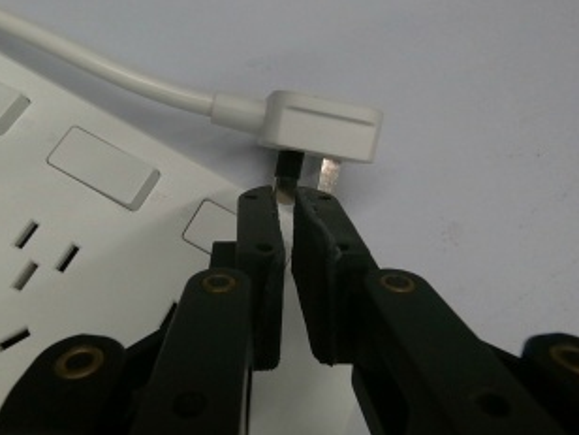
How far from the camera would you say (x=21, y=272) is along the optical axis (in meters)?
0.100

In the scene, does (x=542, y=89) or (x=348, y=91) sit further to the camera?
(x=542, y=89)

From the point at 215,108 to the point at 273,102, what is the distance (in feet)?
0.069

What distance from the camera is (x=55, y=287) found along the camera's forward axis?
3.99 inches

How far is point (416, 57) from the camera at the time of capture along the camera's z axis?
0.181 metres

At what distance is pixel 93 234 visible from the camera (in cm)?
10.7

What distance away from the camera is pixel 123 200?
0.110 m

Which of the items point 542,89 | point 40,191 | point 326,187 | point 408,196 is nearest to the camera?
point 40,191

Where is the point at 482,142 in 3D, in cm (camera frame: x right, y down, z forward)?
(7.9, -3.1, 17.4)

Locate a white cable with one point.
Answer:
(93,64)

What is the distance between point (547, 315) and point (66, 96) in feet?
0.597

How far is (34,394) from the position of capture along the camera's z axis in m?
0.051

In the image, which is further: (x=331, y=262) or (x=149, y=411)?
(x=331, y=262)

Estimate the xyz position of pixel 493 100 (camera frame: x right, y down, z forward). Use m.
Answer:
(0.087, -0.050, 0.182)

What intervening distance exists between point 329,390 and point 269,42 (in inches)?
5.21

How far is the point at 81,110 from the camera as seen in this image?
0.117 m

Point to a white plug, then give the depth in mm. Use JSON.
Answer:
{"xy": [322, 128], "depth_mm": 124}

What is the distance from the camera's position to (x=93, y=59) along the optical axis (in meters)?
0.127

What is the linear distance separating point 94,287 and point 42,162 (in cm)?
3.9
